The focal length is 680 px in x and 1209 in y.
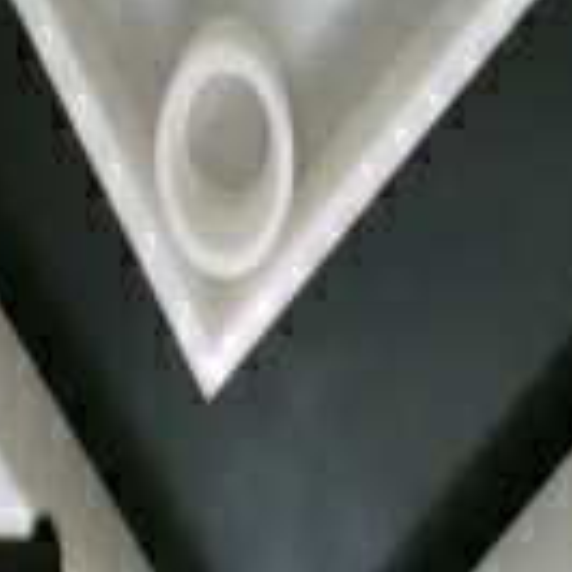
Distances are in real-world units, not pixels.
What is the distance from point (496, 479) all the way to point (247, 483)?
76 mm

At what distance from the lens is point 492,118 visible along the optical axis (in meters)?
0.188

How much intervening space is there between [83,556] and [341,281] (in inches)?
3.25

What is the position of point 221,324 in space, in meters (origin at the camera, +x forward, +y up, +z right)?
(0.169, -0.005, -0.016)

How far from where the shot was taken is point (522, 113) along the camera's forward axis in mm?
188

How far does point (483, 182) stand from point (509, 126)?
1.1 centimetres

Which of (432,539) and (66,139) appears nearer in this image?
(66,139)

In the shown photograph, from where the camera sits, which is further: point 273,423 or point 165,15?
point 273,423

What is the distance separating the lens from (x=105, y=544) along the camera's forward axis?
19.7 centimetres

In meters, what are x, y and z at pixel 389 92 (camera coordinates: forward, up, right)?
(0.172, 0.028, 0.026)

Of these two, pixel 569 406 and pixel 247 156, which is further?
pixel 569 406

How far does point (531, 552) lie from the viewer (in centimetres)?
20.4

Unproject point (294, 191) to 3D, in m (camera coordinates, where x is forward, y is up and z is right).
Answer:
(0.183, 0.014, 0.002)

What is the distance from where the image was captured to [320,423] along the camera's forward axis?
0.670ft

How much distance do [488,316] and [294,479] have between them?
0.210 feet

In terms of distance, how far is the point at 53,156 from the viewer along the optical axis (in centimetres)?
18.8

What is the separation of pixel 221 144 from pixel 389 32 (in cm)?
4.8

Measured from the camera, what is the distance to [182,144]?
0.166m

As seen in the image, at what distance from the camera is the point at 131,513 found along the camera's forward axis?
0.208 meters

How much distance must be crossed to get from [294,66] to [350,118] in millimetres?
17

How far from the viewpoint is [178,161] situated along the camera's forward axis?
0.165 meters
